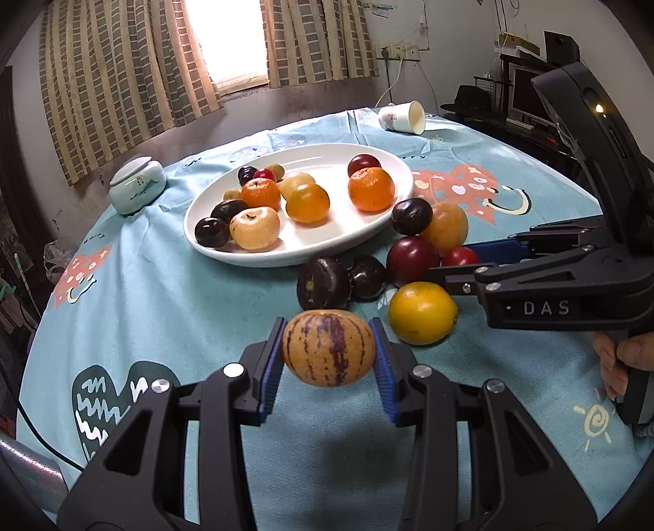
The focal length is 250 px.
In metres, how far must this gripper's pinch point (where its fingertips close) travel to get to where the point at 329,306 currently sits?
0.024

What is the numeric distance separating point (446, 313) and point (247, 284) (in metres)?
0.153

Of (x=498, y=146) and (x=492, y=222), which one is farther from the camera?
(x=498, y=146)

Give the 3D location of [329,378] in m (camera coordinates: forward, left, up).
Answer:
(0.091, -0.001, -0.047)

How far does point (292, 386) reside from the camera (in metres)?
0.135

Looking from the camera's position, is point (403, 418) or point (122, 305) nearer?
point (403, 418)

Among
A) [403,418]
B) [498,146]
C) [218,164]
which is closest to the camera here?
[403,418]

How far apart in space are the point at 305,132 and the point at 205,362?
1.659 feet

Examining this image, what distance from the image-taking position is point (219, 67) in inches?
29.43

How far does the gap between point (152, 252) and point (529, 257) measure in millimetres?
384

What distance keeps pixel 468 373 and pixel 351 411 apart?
7.3 cm

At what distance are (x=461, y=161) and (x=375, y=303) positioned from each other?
0.940 feet

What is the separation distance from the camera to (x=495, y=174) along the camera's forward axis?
282 millimetres

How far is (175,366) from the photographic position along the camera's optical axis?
149 mm

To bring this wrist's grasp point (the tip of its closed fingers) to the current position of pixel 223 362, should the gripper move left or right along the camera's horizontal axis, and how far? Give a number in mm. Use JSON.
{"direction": "left", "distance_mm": 70}

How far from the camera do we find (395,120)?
435mm

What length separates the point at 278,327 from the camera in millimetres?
105

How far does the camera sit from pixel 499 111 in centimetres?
101.8

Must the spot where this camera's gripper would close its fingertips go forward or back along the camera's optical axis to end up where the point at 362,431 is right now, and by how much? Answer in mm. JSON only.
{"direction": "back", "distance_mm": 21}

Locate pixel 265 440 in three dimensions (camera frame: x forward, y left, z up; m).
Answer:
(0.110, 0.034, -0.101)

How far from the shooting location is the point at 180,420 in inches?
2.38

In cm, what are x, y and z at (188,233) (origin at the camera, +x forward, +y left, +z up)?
(21.3, 13.2, 2.4)

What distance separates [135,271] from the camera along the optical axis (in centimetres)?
23.6

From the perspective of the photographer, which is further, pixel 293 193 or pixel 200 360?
pixel 293 193

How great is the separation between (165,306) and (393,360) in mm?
204

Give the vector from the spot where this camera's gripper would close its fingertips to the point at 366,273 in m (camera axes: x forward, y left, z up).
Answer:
(0.039, -0.027, 0.025)

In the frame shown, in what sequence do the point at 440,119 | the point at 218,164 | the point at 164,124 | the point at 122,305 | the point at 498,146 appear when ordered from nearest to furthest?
the point at 122,305 → the point at 498,146 → the point at 218,164 → the point at 440,119 → the point at 164,124
